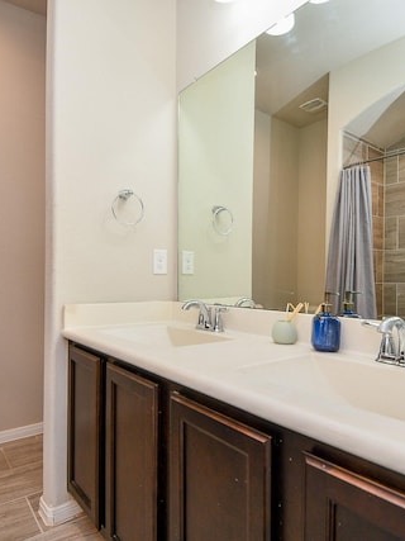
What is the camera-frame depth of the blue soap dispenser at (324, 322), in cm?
106.4
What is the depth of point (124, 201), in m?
1.71
